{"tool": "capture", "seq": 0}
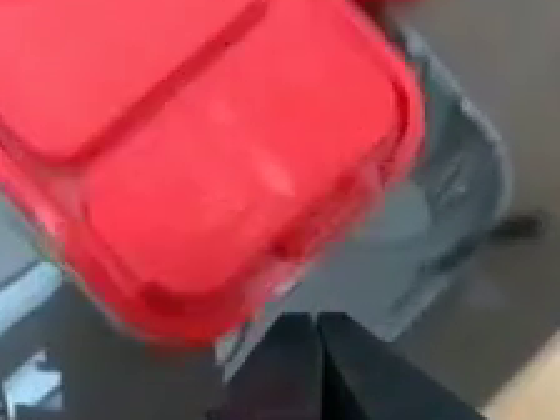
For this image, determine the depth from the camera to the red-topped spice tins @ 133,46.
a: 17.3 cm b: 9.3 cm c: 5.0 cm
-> b
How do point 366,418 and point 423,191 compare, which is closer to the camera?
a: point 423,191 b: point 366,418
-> b
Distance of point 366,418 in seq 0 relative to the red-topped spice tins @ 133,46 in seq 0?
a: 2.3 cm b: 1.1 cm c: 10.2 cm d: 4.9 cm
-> d
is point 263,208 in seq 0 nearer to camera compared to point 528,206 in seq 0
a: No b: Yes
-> b
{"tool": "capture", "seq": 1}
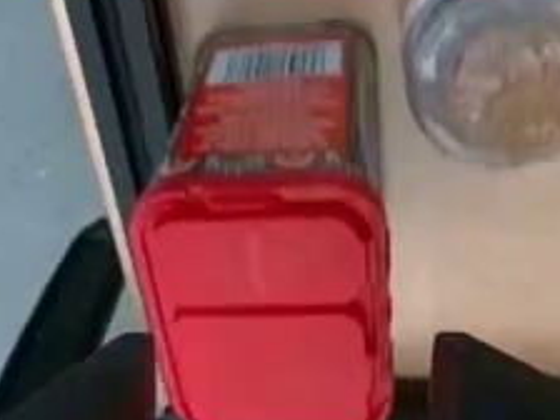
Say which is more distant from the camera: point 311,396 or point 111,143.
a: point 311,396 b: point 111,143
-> b
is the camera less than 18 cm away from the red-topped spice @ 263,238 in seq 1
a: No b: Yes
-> b
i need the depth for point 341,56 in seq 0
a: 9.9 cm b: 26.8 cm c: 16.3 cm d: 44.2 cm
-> a
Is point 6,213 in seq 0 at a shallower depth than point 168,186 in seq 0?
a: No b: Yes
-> a
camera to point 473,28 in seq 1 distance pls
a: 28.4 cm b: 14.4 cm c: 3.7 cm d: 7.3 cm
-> b
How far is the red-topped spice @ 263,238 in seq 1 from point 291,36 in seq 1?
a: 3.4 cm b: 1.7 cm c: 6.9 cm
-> c
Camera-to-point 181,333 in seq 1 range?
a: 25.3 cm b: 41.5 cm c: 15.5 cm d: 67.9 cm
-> c
